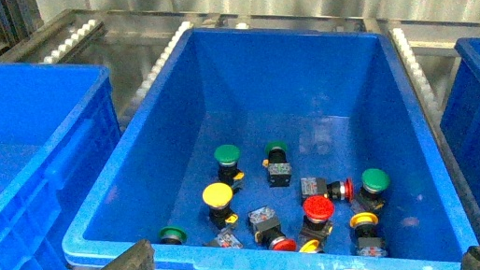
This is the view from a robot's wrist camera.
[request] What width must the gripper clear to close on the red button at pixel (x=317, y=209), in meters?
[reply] 0.039
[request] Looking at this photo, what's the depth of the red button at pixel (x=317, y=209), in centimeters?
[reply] 48.8
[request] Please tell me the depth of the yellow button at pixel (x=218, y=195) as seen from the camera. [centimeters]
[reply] 51.5
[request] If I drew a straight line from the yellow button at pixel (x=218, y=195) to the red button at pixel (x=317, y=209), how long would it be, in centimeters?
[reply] 13.8
